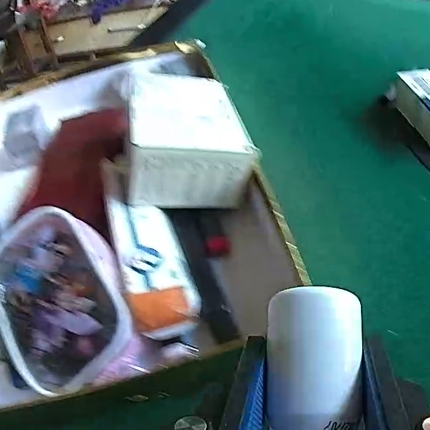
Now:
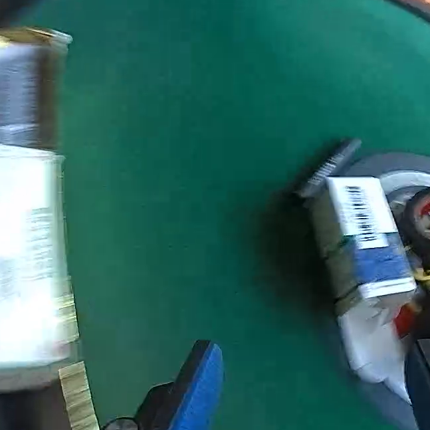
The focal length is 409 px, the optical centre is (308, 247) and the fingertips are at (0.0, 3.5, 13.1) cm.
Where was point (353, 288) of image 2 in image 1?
out of view
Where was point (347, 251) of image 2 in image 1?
[422, 106]
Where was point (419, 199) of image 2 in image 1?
out of view
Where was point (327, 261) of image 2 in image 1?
[415, 127]
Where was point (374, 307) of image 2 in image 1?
out of view
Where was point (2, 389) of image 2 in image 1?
[202, 202]
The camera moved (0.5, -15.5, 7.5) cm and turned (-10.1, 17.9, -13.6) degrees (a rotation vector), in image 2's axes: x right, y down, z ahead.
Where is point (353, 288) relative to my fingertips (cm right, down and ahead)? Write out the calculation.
Match in image 1: out of view, so can't triangulate
Depth by eye ≈ 22.5 cm
Right of the camera = (x - centre x) · depth / focal length = (353 - 308) · 22.5 / 409 = 2.5 cm
Down from the camera = (y - centre y) · depth / focal length = (288 - 247) · 22.5 / 409 = 2.3 cm
From the fingertips = (right, down, depth) - fingertips = (2.5, 2.3, 22.5) - (0.0, 3.5, 13.1) = (2.5, -1.2, 9.4) cm
Between the fingers? no
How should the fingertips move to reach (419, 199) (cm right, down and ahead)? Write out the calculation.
Match in image 1: out of view, so can't triangulate
Depth by eye ≈ 27.8 cm
Right of the camera ≈ 7.7 cm
Down from the camera ≈ -3.4 cm
From the fingertips = (right, down, depth) - fingertips = (7.7, -3.4, 27.8) - (0.0, 3.5, 13.1) = (7.7, -6.9, 14.7) cm
Between the fingers? no
